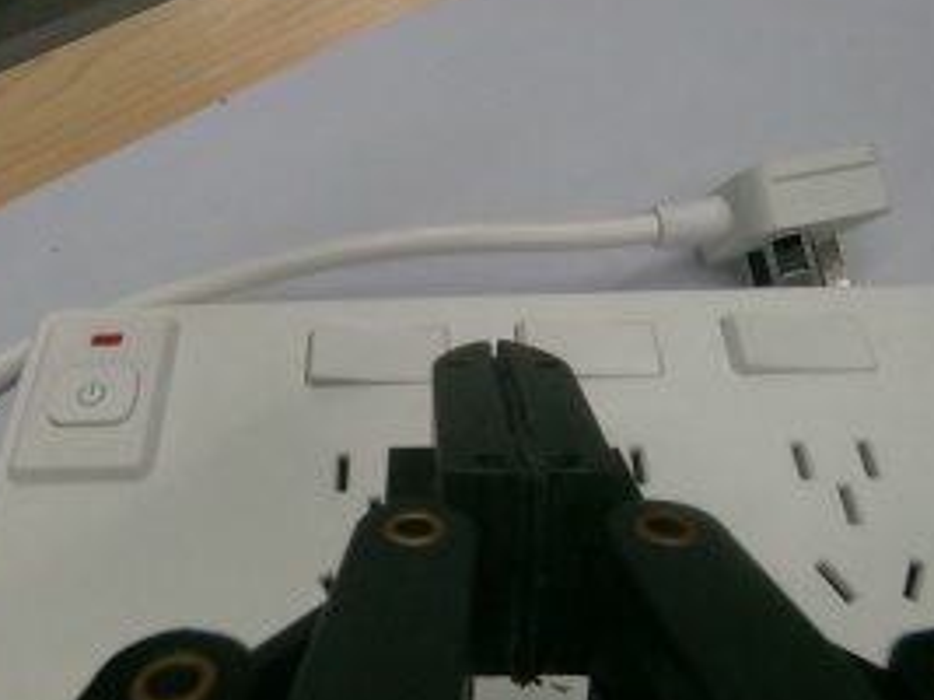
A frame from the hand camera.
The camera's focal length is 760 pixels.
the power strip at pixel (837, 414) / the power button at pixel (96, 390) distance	0.149 metres.
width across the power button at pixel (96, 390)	0.018 metres.
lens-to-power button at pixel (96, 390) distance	0.155 metres.
